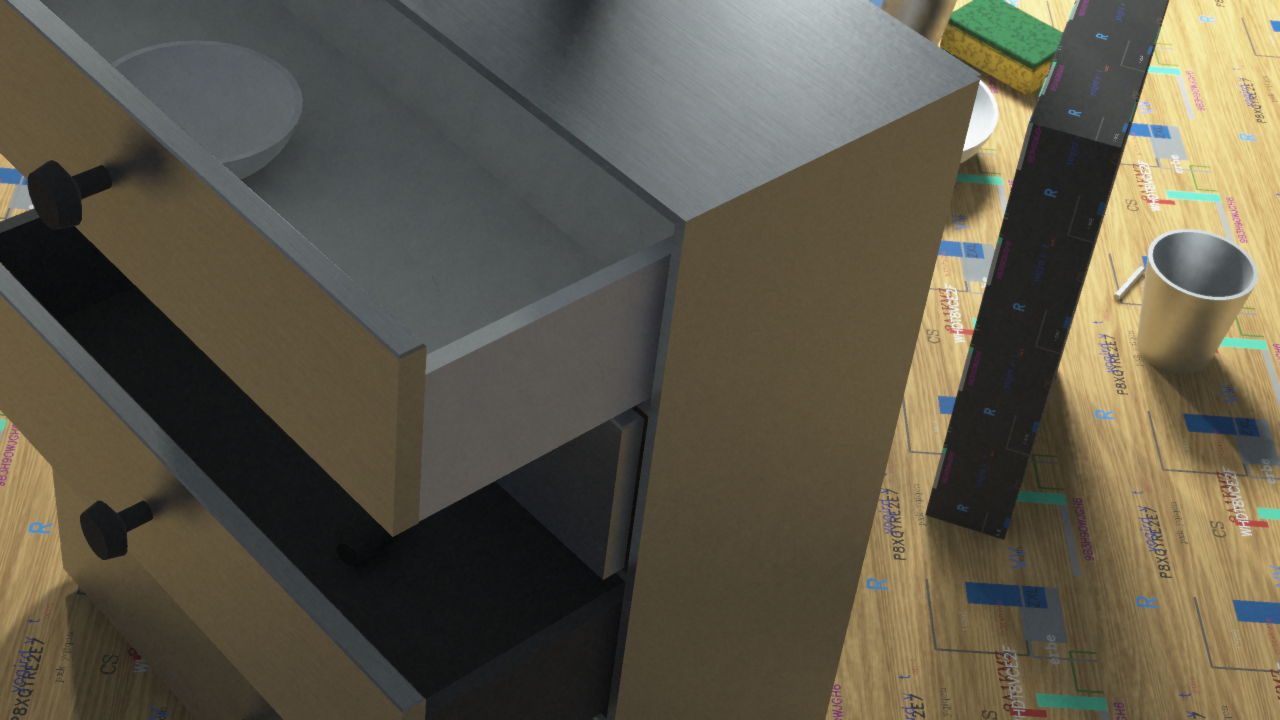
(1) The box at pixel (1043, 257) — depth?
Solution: 1.27 m
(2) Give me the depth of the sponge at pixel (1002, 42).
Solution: 1.79 m
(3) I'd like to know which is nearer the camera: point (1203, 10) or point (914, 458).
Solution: Point (914, 458)
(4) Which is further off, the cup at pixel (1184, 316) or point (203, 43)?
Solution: The cup at pixel (1184, 316)
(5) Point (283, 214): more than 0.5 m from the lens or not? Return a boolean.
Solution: True
